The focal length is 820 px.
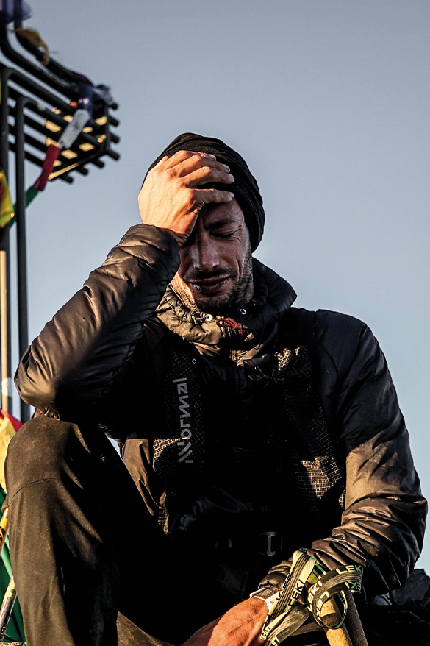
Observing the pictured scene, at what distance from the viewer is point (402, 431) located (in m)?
2.49

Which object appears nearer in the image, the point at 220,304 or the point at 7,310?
the point at 220,304

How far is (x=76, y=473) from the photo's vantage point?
2116 mm

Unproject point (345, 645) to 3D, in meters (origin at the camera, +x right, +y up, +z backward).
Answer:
(0.32, -0.80, -2.08)

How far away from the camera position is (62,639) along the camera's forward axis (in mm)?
1926

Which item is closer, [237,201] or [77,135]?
[237,201]

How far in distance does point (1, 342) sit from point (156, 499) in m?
5.54

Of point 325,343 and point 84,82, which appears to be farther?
point 84,82

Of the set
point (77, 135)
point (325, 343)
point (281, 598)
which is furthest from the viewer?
point (77, 135)

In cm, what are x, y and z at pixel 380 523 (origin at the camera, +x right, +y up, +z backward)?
(44, -53, -222)

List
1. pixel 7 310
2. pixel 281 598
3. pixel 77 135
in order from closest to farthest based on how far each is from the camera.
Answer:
1. pixel 281 598
2. pixel 7 310
3. pixel 77 135

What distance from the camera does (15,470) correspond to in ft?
7.08

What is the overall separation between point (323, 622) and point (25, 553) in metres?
0.76

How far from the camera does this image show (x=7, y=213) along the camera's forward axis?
7.54 metres

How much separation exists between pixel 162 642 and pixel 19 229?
6195mm

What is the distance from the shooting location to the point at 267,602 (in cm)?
215

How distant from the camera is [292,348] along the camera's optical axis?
2.62 m

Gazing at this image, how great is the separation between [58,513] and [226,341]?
32.2 inches

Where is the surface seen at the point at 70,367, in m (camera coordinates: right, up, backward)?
(-0.38, -0.12, -2.14)

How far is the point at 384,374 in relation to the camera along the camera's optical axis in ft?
8.48

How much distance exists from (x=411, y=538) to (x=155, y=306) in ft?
3.11

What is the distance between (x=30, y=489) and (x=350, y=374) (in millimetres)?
1030

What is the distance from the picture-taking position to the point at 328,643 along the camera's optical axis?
218 cm
